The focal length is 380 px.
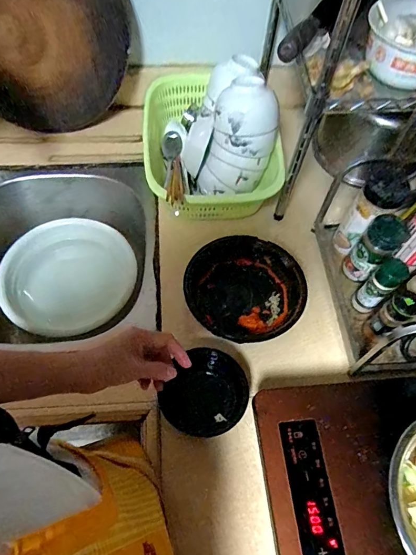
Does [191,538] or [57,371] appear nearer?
[57,371]

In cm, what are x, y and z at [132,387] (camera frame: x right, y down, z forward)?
(-11.5, 17.1, 55.5)

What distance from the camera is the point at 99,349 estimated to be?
0.41 m

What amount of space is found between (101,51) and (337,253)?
577 mm

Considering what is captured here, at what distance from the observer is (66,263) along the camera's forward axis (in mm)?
915

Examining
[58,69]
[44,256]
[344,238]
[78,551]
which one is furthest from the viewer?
[44,256]

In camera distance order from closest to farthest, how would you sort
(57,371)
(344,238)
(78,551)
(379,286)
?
(78,551) < (57,371) < (379,286) < (344,238)

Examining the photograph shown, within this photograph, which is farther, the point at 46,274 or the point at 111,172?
the point at 46,274

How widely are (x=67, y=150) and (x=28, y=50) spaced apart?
0.570 ft

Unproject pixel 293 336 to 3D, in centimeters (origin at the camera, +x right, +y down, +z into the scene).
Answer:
(14.0, 10.3, 62.3)

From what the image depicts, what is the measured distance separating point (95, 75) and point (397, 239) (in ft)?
2.13

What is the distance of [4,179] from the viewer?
0.79m

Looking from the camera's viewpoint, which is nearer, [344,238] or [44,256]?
[344,238]

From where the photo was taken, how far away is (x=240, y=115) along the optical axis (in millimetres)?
659

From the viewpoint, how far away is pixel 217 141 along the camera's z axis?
0.69m

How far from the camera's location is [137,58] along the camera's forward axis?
0.80 m

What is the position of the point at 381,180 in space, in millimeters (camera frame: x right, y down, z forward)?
(248, -133, 582)

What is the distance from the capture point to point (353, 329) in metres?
0.63

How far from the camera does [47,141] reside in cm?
83.7

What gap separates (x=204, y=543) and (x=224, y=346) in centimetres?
27.9

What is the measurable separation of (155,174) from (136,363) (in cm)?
46.1

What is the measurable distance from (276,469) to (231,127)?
53.5 centimetres

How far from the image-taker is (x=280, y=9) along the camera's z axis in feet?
2.41
